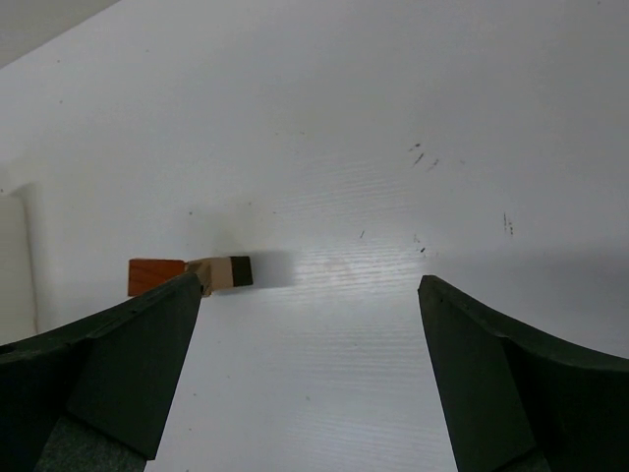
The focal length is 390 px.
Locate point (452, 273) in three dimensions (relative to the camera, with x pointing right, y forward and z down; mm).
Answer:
(103, 306, 32)

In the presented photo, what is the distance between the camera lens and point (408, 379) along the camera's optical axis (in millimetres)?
317

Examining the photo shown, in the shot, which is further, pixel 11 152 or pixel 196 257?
pixel 11 152

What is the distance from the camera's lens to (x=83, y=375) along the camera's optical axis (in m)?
0.079

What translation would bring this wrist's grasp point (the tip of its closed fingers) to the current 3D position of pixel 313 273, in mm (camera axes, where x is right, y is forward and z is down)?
(-4, 212, 19)

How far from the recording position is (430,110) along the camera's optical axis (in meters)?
0.321

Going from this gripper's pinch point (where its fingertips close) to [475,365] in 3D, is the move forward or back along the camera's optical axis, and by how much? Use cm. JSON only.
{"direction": "back", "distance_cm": 5.4}

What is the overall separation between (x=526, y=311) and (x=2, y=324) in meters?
0.629

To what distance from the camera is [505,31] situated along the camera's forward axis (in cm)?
29.8

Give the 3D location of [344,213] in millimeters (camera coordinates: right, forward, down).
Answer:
(19, 350, -18)

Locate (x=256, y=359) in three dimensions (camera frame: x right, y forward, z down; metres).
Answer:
(-0.067, 0.384, 0.126)

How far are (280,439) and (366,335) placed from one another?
0.137 meters

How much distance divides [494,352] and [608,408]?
0.032 metres

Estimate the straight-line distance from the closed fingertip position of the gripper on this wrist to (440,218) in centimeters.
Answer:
19.5

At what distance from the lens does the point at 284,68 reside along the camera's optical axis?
388 mm

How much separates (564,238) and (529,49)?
0.476 ft

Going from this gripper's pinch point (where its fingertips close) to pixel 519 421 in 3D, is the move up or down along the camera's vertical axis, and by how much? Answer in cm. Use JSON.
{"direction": "down", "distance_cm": 1.7}

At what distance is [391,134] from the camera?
0.335 meters

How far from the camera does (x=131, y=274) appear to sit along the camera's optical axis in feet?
1.091

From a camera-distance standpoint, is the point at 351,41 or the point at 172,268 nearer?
the point at 172,268

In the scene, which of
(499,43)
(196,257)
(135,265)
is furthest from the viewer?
(196,257)

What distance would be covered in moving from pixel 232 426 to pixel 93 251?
29.6cm

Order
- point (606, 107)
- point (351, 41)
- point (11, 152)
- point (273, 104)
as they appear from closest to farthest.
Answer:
point (606, 107)
point (351, 41)
point (273, 104)
point (11, 152)

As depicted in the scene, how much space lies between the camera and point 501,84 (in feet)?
0.976

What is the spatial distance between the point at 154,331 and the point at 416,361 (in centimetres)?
25.1

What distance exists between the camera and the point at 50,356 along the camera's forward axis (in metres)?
0.072

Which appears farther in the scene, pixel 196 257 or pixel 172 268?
pixel 196 257
